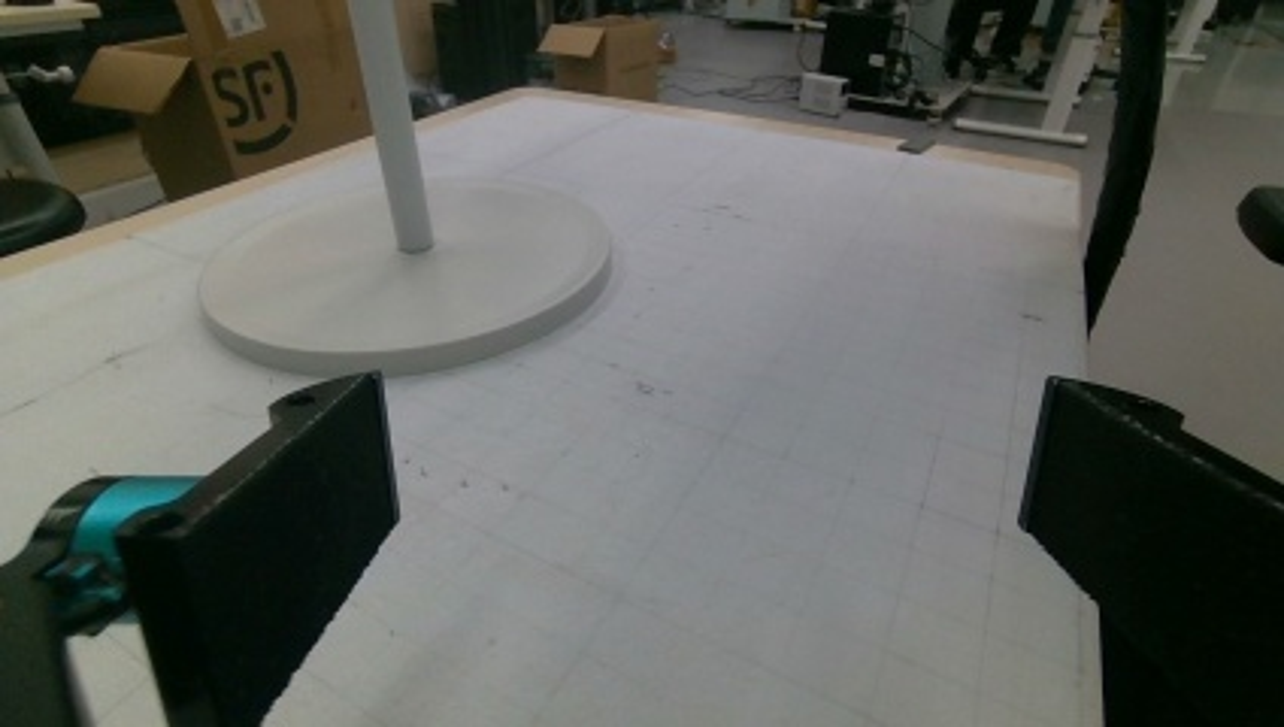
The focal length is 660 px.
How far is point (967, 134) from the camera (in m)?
2.894
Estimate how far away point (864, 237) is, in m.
0.421
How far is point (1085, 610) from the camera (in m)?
0.191
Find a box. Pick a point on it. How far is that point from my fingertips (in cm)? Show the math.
Where the fingertips would meet: at (698, 407), depth ≈ 11.4 cm
Box: at (601, 49), depth ≈ 278.0 cm
Ahead = object depth - fingertip depth = 278.0 - 11.4 = 266.6 cm
Right of the fingertips ≈ -18.5 cm
Down from the fingertips ≈ -134.0 cm
Total distance = √(ahead² + right² + down²) = √(266.6² + (-18.5)² + (-134.0)²) = 299.0 cm
